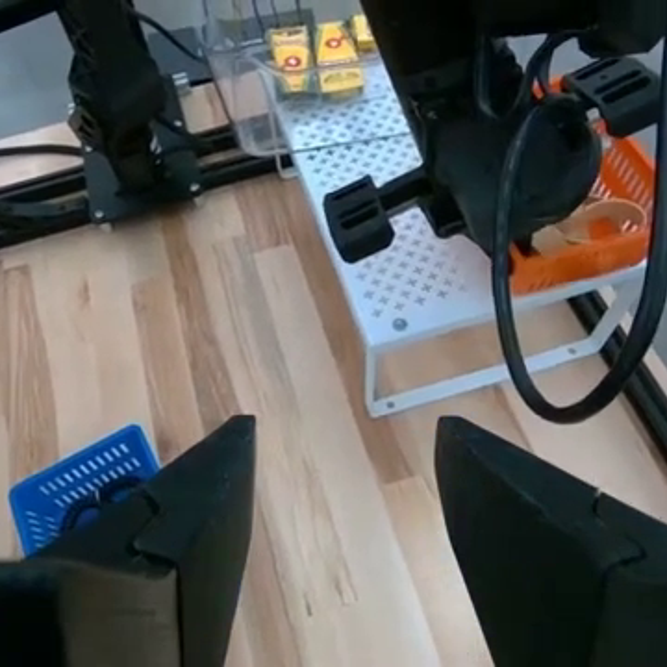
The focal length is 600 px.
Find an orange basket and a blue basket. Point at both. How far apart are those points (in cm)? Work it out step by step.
Orange basket: at (612, 251), depth ≈ 38.1 cm
Blue basket: at (117, 456), depth ≈ 49.5 cm
Offset in the image plane ≈ 38.0 cm
Depth offset = 49.5 - 38.1 = 11.4 cm
Total distance = √(offset in the image plane² + depth offset²) = √(38.0² + 11.4²) = 39.7 cm
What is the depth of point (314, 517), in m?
0.493
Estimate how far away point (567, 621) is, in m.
0.064
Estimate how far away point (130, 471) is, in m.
0.496
